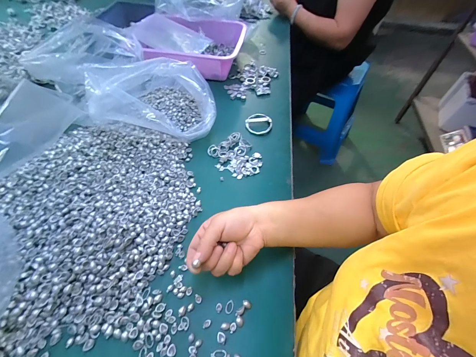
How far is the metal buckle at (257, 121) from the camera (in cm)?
54.3
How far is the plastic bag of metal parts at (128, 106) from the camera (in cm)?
50.3
